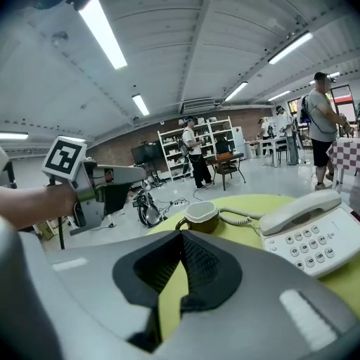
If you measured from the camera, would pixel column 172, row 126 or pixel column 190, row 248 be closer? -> pixel column 190, row 248
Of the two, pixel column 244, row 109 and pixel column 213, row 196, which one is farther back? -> pixel column 244, row 109
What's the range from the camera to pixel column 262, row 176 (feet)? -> approximately 6.6 ft
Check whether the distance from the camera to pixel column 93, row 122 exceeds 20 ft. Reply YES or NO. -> NO
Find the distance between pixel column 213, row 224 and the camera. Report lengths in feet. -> approximately 0.9 ft
